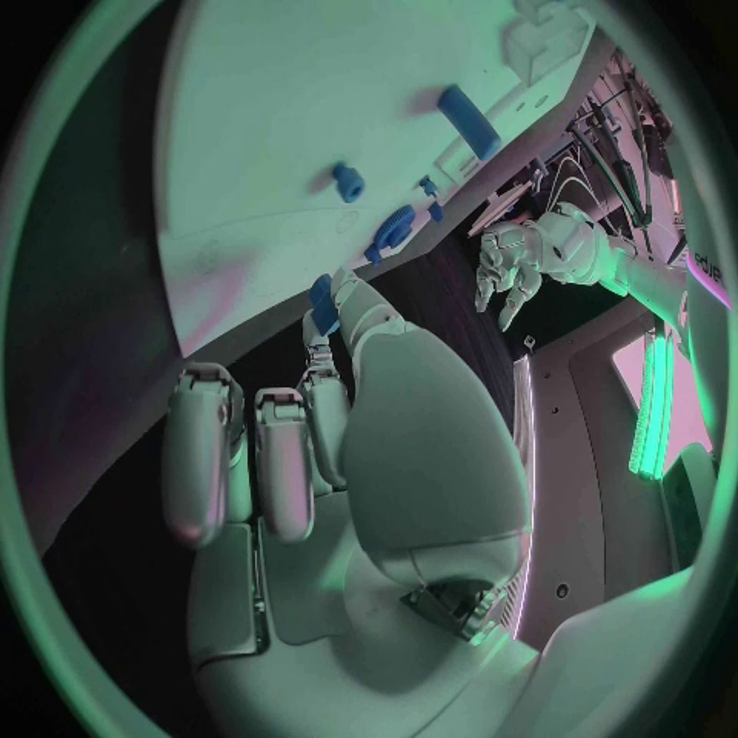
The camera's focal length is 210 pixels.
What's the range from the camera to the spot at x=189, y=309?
10.1 cm
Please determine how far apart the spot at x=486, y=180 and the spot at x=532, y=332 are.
333.8 cm
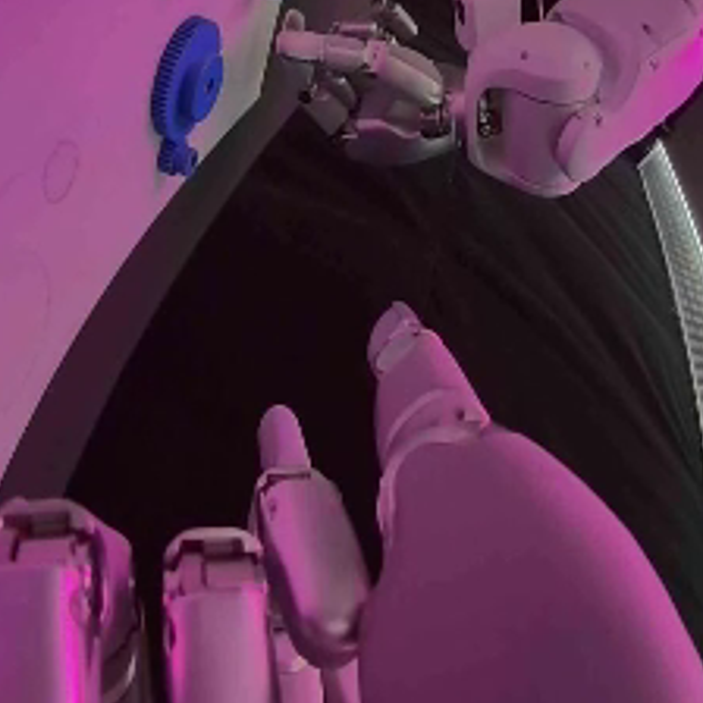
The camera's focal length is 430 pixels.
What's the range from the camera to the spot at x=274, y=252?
76.1 cm
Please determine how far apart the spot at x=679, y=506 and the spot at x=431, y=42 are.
167.4 cm
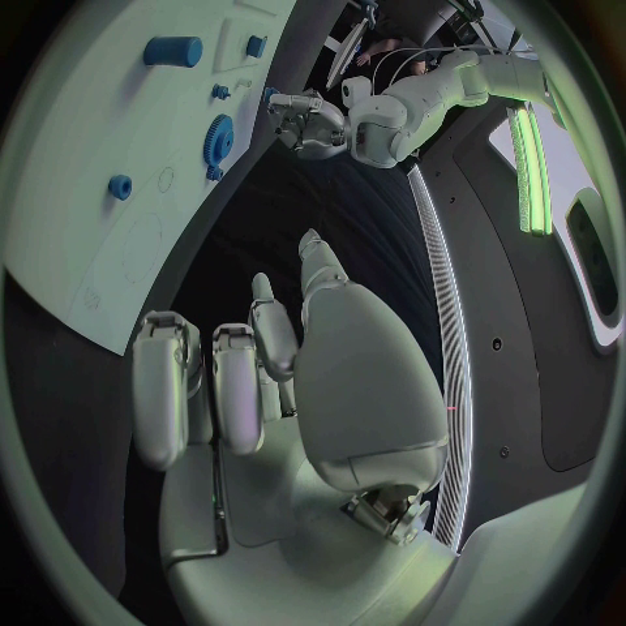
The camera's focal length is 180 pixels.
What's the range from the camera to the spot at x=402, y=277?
112.3 cm
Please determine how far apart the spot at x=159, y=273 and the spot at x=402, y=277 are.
127.8 cm
